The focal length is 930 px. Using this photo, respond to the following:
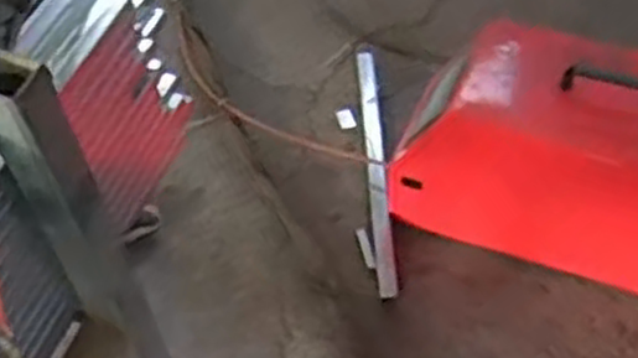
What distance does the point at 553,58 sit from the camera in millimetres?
1596

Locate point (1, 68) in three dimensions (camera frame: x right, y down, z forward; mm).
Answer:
(-269, -94, 791)

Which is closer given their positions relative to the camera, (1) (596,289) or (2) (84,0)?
(2) (84,0)

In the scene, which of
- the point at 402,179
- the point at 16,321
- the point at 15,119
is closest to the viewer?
the point at 15,119

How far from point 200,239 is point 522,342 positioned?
2.110ft

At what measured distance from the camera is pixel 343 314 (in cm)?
168.3

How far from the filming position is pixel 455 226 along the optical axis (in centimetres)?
174.4

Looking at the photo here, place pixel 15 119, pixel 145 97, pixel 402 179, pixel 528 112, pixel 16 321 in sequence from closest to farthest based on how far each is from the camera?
pixel 15 119 < pixel 16 321 < pixel 145 97 < pixel 528 112 < pixel 402 179

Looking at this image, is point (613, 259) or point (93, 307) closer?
point (93, 307)

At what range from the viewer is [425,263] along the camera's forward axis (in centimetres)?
172.1

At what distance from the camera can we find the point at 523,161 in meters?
1.638

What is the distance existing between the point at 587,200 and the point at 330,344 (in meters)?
0.518

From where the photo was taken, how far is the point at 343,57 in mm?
2113

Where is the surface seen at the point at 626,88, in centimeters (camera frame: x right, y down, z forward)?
(49.1, -14.5, 147.5)

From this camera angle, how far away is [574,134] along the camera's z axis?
60.82 inches

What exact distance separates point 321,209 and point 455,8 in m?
0.752

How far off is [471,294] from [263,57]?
0.785 meters

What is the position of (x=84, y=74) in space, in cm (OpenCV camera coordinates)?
(-24.3, -10.8, 96.5)

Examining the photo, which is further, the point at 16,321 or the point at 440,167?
the point at 440,167

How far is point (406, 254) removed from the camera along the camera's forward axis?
1.759 m

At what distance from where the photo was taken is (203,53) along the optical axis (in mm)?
2152

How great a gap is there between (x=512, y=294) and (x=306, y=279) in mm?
383

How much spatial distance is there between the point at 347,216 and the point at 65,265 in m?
0.935
